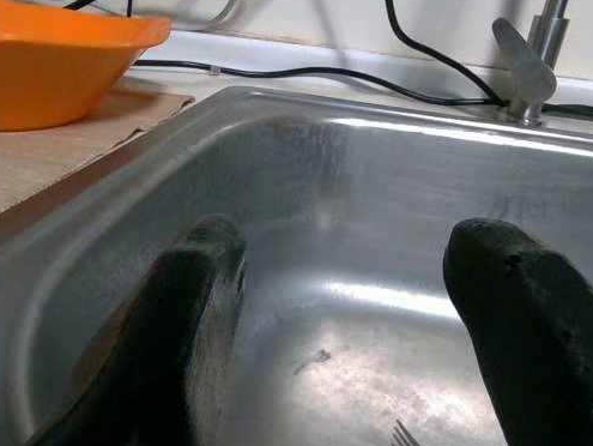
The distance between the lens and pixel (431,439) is 13.2 in.
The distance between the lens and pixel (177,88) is 16.6 in.
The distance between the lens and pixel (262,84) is 18.6 in.
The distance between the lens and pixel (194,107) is 14.9 in.
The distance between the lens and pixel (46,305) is 6.3 in.
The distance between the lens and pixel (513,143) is 15.3 in.
